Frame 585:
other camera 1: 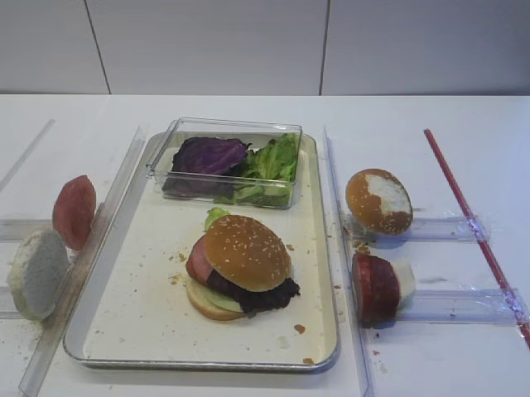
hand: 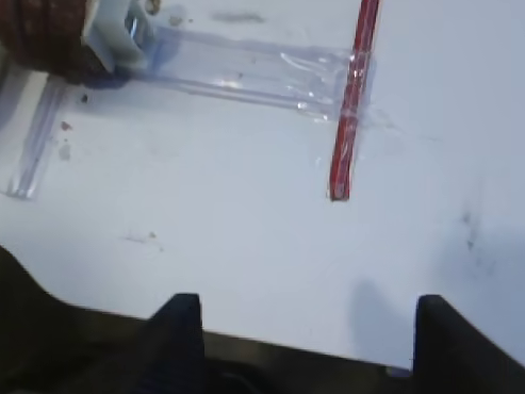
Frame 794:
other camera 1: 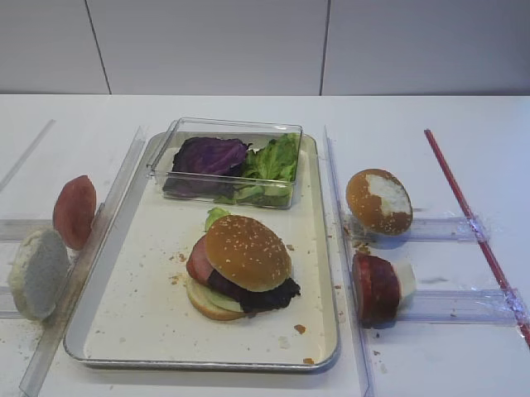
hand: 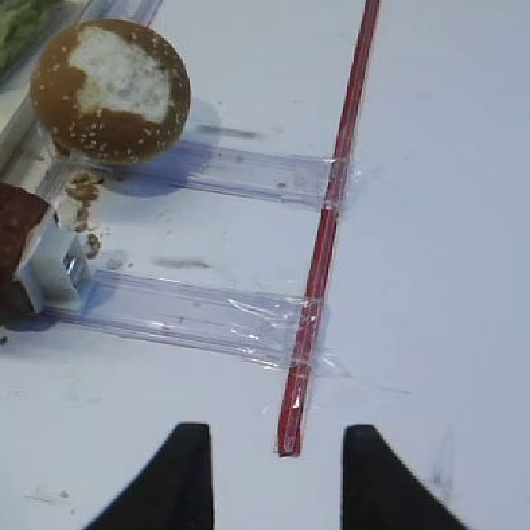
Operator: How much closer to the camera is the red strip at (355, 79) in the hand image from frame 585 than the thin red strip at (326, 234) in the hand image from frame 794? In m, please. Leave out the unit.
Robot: 0.083
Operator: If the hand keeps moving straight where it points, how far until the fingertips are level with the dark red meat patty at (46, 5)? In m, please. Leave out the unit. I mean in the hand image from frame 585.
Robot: 0.161
